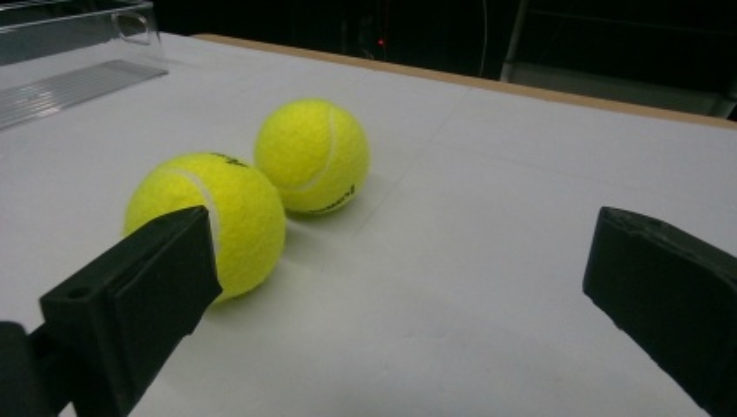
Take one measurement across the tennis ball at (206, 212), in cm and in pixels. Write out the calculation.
Physical size ≈ 6.2 cm
Opposite edges: (151, 171), (273, 263)
Apparent size = √((273 − 151)² + (263 − 171)²) = 153 px
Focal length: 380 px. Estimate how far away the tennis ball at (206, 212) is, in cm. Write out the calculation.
Distance from the camera = focal length × physical size / apparent size = 380 × 6.2 / 153 = 15.4 cm
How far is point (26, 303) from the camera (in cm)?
17.3
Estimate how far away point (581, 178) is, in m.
0.273
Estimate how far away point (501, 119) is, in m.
0.350
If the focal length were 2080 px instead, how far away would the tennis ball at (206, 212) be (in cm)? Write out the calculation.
Distance from the camera = focal length × physical size / apparent size = 2080 × 6.2 / 153 = 84.3 cm
